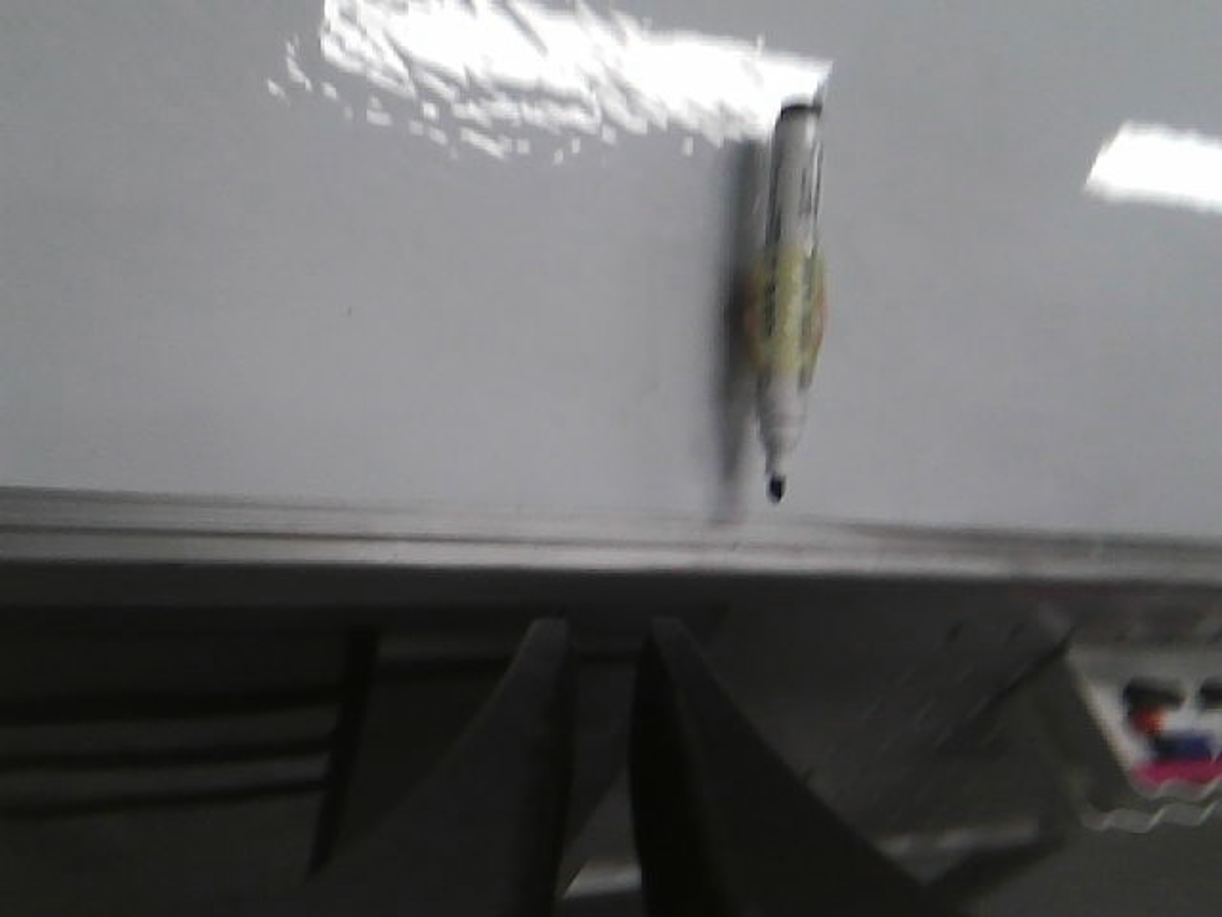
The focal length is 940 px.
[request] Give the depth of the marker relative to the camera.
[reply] 291 mm
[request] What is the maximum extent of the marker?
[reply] 124 mm
